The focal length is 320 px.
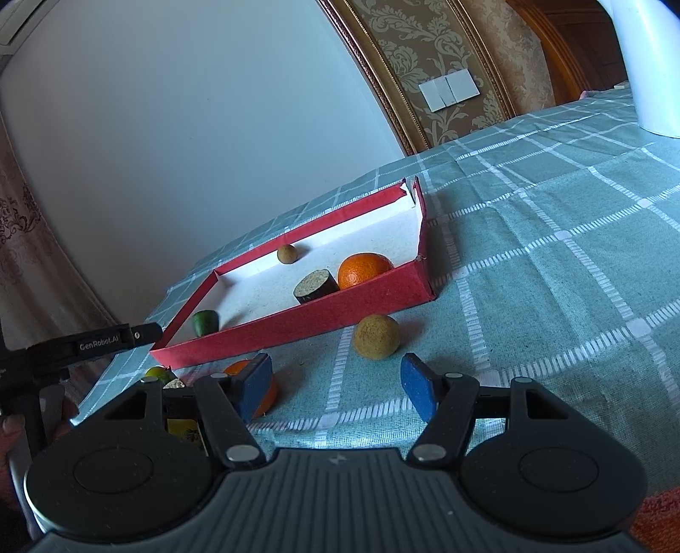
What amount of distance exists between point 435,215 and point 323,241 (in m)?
0.15

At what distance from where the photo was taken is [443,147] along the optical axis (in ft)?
1.89

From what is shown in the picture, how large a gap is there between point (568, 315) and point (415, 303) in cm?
10.6

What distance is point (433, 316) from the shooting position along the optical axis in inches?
7.90

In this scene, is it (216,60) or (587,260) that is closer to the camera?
(587,260)

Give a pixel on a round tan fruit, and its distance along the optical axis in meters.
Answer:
[376, 336], 0.182 meters

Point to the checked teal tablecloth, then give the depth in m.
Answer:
(553, 264), 0.174 m

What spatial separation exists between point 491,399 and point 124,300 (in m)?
1.28

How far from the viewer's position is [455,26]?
653mm

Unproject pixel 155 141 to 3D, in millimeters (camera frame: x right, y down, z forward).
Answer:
(-577, -455, 823)

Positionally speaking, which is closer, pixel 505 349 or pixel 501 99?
pixel 505 349

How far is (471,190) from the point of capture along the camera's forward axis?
333mm

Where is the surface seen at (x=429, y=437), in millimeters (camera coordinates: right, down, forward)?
(20, 33, 62)

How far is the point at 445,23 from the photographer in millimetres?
649

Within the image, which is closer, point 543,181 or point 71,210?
point 543,181

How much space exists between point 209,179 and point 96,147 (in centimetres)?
48.3

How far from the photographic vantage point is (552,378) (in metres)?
0.12

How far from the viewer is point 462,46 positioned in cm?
68.1

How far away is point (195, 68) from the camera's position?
2.401 feet
